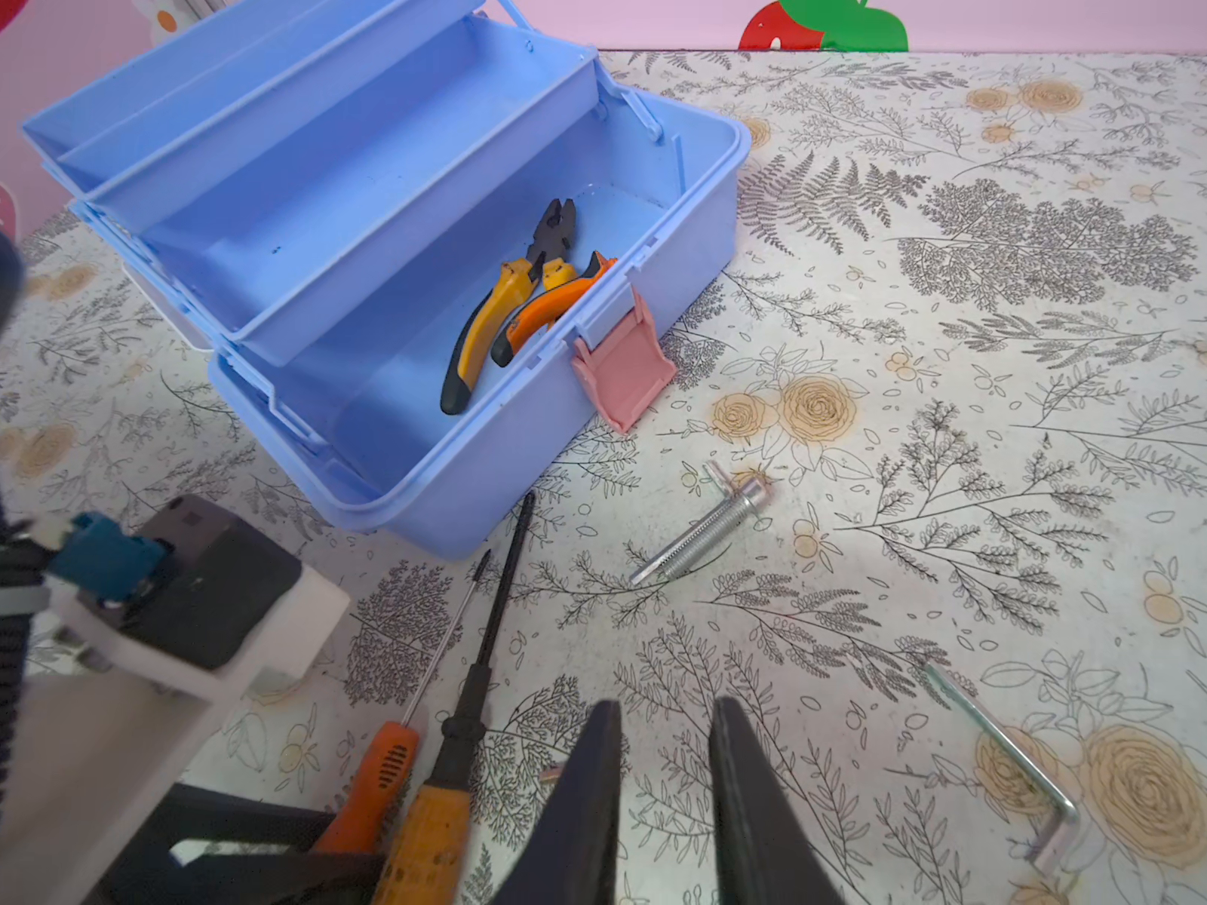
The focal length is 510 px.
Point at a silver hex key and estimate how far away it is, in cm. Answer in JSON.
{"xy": [1016, 755], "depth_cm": 18.5}
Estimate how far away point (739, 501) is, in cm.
23.8
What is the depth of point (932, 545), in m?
0.227
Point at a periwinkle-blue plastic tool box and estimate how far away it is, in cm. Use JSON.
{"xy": [499, 484], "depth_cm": 24.1}
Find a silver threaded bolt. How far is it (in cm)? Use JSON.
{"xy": [702, 533], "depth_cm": 23.6}
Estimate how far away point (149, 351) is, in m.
0.370
